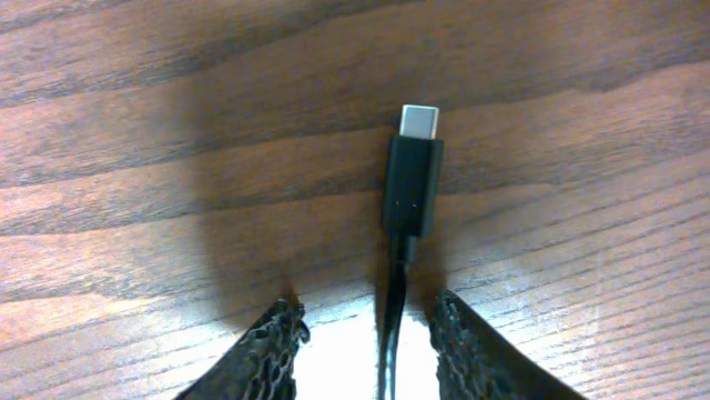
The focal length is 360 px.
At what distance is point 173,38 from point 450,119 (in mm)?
66

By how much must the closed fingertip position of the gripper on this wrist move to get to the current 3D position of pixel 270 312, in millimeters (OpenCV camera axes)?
(-19, -8, -9)

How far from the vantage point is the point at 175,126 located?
0.278 ft

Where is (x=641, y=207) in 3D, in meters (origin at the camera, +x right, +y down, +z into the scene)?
(0.075, 0.002, 0.092)

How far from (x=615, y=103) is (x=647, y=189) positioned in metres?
0.024

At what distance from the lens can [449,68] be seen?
0.270 feet

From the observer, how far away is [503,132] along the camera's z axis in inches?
3.39

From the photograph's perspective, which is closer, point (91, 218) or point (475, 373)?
point (475, 373)

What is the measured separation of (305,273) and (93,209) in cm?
5.5

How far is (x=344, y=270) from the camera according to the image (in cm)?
9.4

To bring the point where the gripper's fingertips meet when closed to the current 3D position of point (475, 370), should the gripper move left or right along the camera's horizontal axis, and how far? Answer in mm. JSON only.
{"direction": "right", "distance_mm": 24}

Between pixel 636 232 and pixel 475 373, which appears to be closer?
pixel 475 373

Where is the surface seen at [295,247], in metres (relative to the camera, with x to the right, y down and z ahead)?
(-0.014, 0.013, 0.093)

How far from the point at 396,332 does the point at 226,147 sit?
0.215 feet

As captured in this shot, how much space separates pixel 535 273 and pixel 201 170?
0.090m

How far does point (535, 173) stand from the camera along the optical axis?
0.292 ft

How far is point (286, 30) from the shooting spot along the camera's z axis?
0.080 m

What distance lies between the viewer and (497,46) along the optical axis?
3.21 inches

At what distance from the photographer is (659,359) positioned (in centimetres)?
10.3

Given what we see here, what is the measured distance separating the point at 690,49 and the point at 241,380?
11.9 cm

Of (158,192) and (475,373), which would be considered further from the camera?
(158,192)

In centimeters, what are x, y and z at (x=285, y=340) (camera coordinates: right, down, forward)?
(-1.7, 3.6, 9.1)

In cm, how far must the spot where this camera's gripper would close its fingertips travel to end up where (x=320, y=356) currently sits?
1.4

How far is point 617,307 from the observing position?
9.9 centimetres
